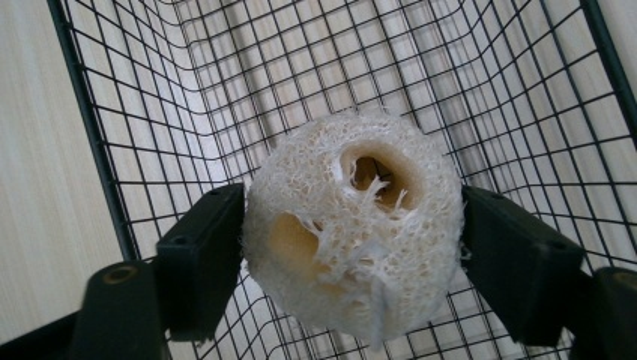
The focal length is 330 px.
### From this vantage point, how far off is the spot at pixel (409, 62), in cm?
16.6 centimeters

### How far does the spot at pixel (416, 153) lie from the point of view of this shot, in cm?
8.2 centimeters

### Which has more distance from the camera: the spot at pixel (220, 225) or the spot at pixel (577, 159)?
the spot at pixel (577, 159)

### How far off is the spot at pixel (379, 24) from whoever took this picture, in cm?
16.9 centimeters

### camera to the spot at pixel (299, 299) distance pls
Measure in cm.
8.3 centimeters

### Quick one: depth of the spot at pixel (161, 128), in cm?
18.6 centimeters

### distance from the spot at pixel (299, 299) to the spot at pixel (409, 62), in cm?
13.4 centimeters

